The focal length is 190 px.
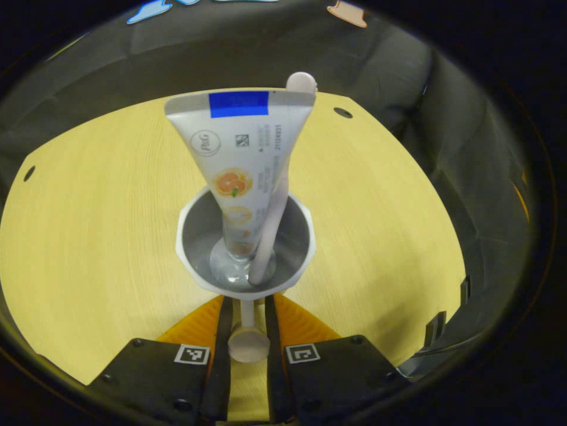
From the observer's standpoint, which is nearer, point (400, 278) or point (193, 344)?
point (193, 344)

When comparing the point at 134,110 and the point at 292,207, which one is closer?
the point at 292,207

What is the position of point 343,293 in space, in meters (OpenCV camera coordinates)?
(0.089, 0.125, 0.235)

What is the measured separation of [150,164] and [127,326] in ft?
0.94

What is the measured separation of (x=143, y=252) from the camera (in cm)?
18.7

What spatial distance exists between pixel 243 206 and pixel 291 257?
0.07 meters

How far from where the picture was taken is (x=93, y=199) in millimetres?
189

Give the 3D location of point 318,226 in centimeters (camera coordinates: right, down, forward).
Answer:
(5.2, 2.2, 27.3)

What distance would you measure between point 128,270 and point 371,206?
0.40 m

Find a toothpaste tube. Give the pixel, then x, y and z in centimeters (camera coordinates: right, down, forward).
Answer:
[240,148], at (-1.3, -2.3, 5.5)

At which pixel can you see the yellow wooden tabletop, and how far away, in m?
[94, 225], 0.176 m

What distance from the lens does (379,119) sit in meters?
0.67

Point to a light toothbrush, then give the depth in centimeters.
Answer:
[274,213], 10.3 centimeters

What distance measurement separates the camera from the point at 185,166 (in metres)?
0.26

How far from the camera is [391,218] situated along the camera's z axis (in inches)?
12.67

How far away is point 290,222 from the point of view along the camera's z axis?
5.03 inches

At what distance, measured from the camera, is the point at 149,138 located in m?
0.27

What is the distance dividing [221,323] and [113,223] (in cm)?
23.4

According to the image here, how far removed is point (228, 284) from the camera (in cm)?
12.6

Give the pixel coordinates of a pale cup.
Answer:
[201, 260]

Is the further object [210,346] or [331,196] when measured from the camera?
[331,196]
